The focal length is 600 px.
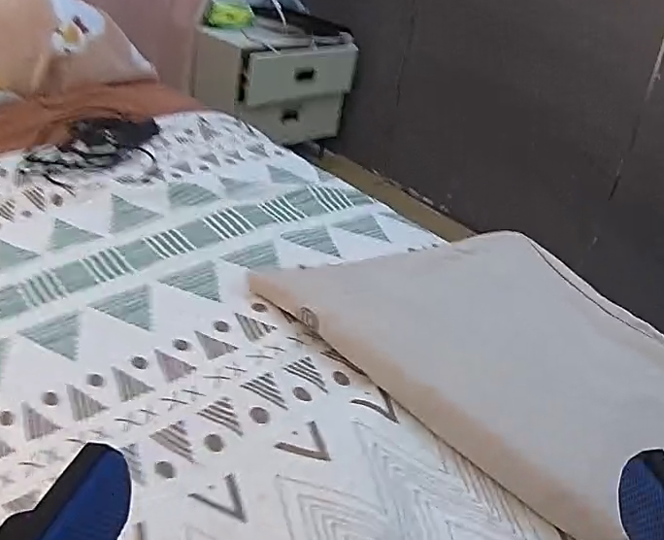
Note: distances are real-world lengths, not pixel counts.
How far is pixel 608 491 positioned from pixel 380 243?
1.229 feet

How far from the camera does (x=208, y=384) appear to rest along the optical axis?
0.458 meters

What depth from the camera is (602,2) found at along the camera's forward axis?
1.141 m

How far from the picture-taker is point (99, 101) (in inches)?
35.82

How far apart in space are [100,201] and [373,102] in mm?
1182

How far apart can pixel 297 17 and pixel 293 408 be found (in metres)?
1.478

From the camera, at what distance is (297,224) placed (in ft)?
2.240

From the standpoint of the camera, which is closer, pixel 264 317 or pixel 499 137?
pixel 264 317

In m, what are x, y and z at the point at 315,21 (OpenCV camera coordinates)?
(-0.057, -0.730, 1.662)

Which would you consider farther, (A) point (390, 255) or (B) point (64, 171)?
(B) point (64, 171)

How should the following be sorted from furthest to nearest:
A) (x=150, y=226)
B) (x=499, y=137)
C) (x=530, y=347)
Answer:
(x=499, y=137) > (x=150, y=226) > (x=530, y=347)

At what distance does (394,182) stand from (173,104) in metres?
0.890

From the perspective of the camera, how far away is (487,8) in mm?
1356

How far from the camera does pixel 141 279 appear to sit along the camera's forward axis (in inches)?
22.07

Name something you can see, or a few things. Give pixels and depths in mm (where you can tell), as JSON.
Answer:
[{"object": "beige garment", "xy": [491, 362], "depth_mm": 504}, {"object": "tangled black cable", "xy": [93, 144]}]

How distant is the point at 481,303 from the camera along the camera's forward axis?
0.571m

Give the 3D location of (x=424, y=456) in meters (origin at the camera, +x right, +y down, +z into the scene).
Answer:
(0.068, 0.139, 0.427)

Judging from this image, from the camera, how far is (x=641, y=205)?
1217 mm
